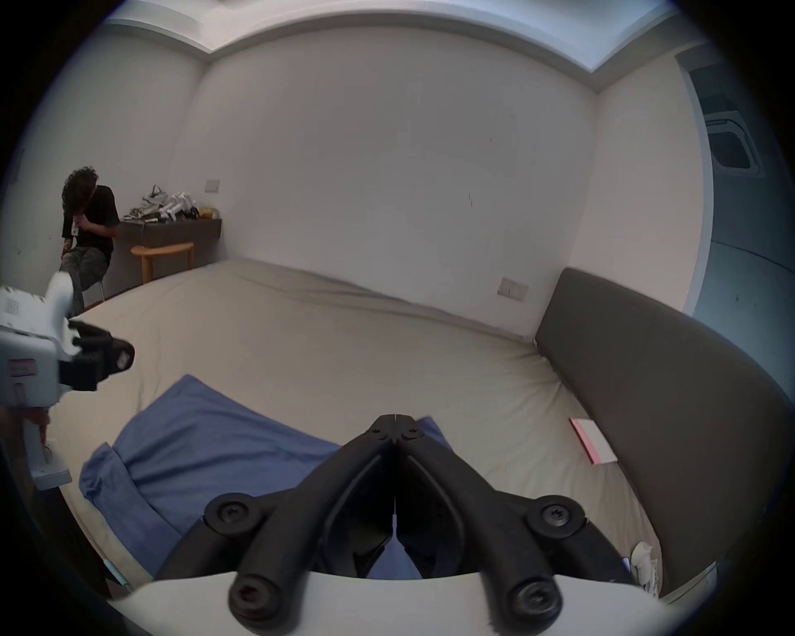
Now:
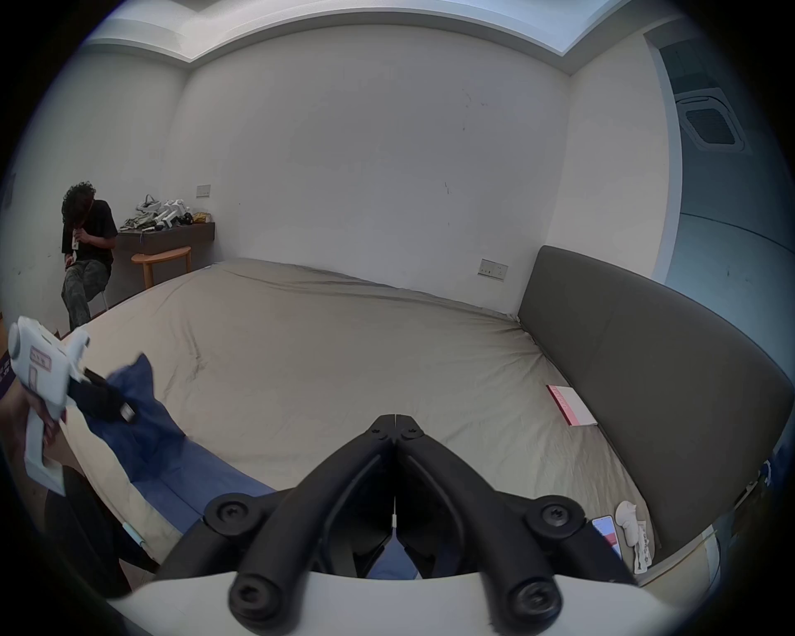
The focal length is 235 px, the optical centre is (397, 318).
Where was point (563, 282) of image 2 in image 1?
[587, 307]
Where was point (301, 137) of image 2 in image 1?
[318, 135]
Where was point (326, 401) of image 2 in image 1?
[333, 439]
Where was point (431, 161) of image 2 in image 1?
[455, 170]
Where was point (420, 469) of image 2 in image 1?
on the gripper
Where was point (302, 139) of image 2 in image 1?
[319, 137]
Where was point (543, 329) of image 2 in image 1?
[563, 356]
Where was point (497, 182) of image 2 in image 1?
[522, 197]
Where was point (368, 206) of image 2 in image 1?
[385, 213]
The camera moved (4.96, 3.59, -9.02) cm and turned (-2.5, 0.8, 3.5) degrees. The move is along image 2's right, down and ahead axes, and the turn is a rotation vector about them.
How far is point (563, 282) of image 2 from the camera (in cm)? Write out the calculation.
Same point in image 1: (587, 307)
Lens distortion: too large to triangulate
Estimated depth: about 94.6 cm
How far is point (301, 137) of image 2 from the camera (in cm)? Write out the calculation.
Same point in image 1: (318, 135)
Lens distortion: too large to triangulate
Estimated depth: about 109.3 cm
